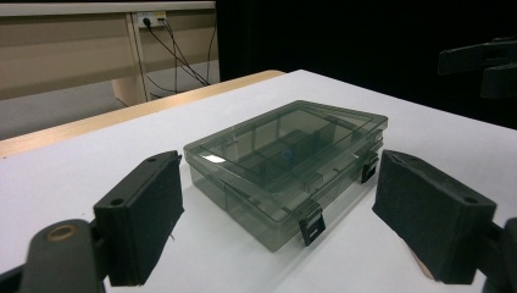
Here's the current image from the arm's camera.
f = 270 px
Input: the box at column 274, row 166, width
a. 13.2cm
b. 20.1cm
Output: b
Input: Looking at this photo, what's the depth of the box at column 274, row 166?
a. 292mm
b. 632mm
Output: a
